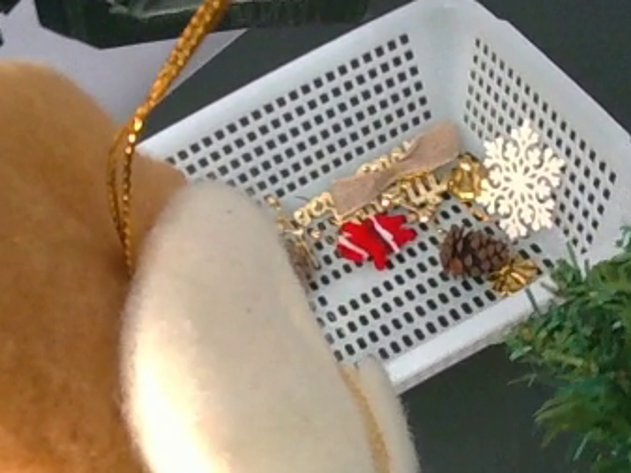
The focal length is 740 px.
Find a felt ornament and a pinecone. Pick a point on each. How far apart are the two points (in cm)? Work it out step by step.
Felt ornament: at (281, 447), depth: about 7.2 cm
Pinecone: at (472, 251), depth: about 50.7 cm
Difference in the image plane: about 11.2 cm
Depth difference = 50.7 - 7.2 = 43.5 cm
Distance = sqrt(difference in the image plane^2 + depth difference^2) = sqrt(11.2^2 + 43.5^2) = 44.9 cm
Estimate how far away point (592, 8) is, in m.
0.64
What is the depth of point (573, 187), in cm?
48.1
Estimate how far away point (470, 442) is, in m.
0.47
